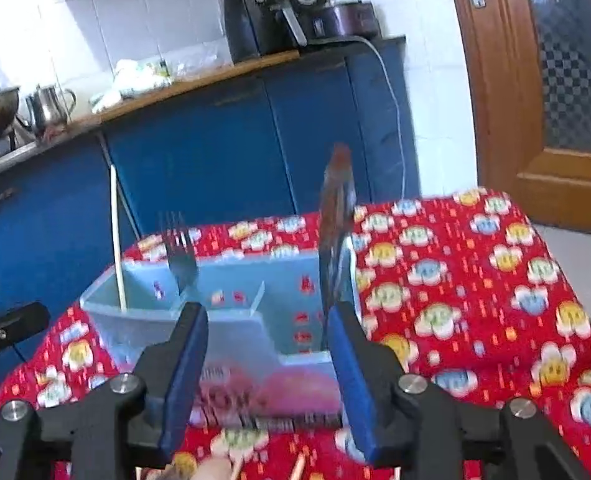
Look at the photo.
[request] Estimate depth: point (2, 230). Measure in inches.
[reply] It's about 23.0 inches away.
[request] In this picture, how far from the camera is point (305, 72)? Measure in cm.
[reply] Roughly 106.6 centimeters.
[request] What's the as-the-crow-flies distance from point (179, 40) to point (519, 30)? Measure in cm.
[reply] The distance is about 125.9 centimeters.
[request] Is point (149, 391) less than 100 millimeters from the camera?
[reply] Yes.
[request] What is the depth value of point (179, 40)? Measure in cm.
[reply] I'd say 124.9 centimeters.
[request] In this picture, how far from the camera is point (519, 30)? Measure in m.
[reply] Around 1.023 meters.
